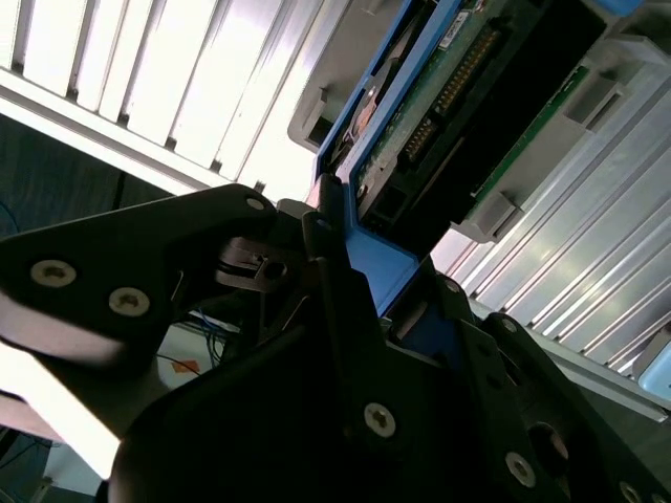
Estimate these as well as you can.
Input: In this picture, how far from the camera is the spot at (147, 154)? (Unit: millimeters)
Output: roughly 345 mm
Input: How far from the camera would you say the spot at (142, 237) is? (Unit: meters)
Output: roughly 0.085 m
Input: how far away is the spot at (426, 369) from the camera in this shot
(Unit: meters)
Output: roughly 0.089 m
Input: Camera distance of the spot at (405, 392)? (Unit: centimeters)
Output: roughly 7.5 cm
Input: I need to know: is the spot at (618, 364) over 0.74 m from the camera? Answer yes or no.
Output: no
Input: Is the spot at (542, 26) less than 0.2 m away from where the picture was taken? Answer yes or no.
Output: yes
